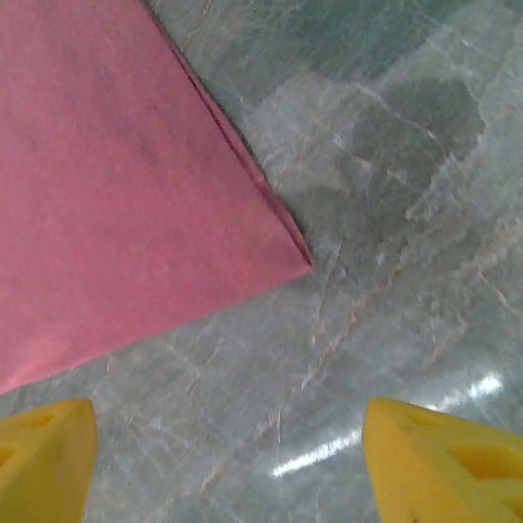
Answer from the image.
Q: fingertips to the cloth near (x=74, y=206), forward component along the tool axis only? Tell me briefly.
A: Around 87 millimetres to go.
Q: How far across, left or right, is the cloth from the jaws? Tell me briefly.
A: It's 59 millimetres left.
